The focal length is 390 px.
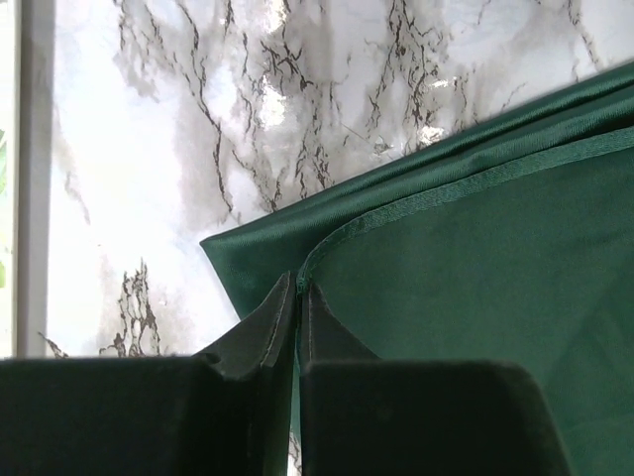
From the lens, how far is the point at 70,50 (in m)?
0.155

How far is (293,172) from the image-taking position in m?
0.170

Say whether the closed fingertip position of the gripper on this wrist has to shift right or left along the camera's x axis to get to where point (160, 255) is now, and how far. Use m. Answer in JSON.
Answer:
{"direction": "left", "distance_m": 0.064}

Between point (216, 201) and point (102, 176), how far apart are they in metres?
0.049

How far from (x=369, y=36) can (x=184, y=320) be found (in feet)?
0.490

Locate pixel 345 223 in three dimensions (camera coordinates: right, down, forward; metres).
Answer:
(0.011, -0.008, 0.169)

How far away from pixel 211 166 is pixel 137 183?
0.033 metres

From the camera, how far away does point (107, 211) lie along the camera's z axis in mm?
167

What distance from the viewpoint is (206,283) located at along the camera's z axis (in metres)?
0.176

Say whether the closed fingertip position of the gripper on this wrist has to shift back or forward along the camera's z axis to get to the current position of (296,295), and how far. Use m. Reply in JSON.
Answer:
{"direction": "back", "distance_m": 0.022}

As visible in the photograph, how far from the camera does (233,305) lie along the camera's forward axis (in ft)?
0.582

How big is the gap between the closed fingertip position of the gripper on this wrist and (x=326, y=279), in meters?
0.028

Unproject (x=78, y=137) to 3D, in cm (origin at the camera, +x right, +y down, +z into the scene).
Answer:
(-10.1, -4.4, 16.1)

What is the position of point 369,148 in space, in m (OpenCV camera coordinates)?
(0.022, -0.042, 0.171)

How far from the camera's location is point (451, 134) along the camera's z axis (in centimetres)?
17.2

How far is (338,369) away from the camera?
0.109ft

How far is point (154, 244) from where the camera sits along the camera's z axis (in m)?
0.171

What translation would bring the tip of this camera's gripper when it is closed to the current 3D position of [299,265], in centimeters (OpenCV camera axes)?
(-0.2, -0.9, 2.3)

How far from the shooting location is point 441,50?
16.6 centimetres

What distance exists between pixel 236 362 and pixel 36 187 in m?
0.145

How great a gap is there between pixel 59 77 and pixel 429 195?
0.528 feet

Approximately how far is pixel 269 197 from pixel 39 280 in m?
0.109
